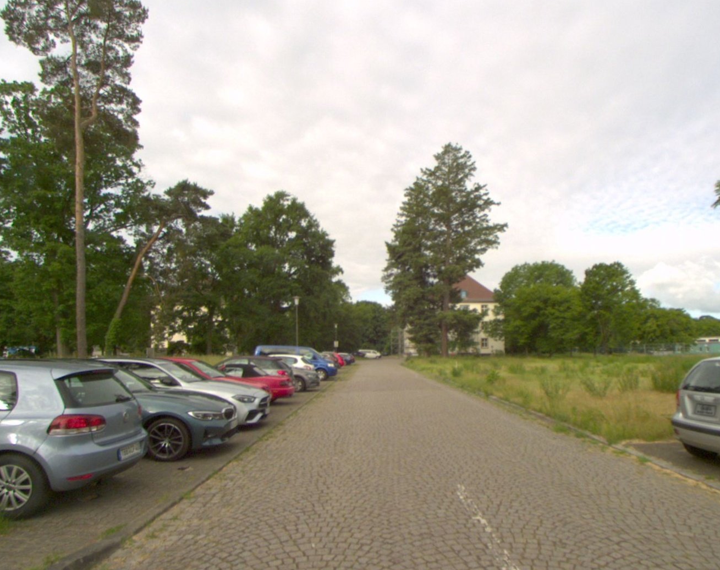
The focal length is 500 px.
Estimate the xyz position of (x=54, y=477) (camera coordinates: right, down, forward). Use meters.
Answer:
(-2.80, 1.77, 4.52)

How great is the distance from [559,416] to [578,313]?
163ft

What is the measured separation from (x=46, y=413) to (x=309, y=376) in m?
15.3

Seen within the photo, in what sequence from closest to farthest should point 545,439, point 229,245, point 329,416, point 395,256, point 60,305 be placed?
point 545,439
point 329,416
point 60,305
point 229,245
point 395,256

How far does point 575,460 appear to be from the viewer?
7.38 metres

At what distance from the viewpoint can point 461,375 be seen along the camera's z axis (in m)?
25.2

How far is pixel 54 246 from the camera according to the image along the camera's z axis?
1851 inches

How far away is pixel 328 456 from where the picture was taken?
25.3ft

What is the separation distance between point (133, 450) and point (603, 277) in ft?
193

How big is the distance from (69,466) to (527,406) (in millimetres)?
10881

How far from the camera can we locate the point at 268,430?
10667 millimetres

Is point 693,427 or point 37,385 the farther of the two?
point 693,427

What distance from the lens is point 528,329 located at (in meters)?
71.1

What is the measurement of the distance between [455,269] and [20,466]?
2438 inches

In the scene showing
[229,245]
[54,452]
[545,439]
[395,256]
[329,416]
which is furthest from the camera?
[395,256]

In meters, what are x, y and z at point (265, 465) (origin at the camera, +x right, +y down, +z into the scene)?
(-1.44, 2.79, 7.50)

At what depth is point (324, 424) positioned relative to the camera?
11.2m

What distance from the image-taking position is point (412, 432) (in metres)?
9.96

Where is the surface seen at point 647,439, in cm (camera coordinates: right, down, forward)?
(492, 263, 806)

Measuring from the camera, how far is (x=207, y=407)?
7851mm

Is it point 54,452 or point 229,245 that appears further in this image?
point 229,245

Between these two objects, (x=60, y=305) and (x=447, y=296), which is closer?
(x=60, y=305)

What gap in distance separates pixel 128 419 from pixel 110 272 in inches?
2204
